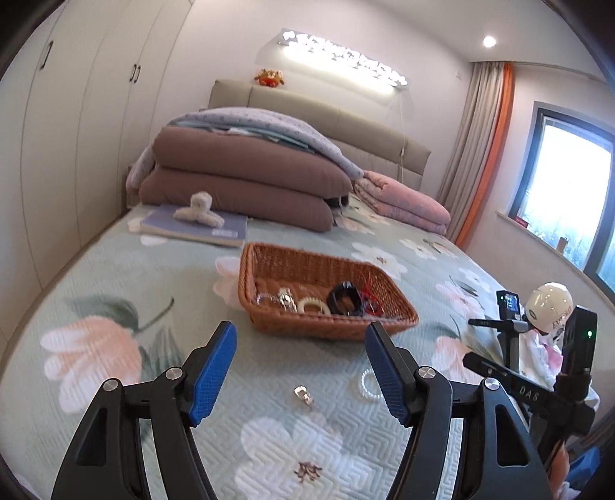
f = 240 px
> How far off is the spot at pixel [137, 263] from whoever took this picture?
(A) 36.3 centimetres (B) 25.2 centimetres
A
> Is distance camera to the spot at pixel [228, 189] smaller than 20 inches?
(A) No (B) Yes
A
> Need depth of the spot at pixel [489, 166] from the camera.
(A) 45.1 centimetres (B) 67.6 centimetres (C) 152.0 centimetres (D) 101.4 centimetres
C
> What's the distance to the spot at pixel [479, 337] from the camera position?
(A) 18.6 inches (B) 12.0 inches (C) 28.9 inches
A
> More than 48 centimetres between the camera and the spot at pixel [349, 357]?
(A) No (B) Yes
A
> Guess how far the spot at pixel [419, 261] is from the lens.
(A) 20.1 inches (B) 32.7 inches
B
